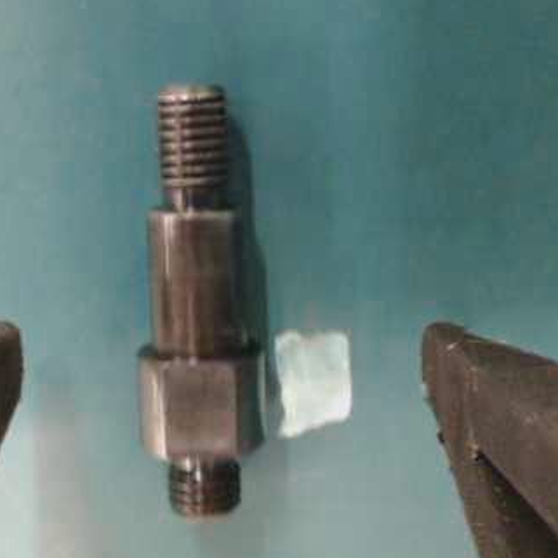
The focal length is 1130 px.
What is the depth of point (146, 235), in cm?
16.9
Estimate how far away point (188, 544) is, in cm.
18.8
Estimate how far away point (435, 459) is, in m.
0.184
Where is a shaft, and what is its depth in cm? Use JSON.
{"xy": [197, 284], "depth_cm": 16.6}
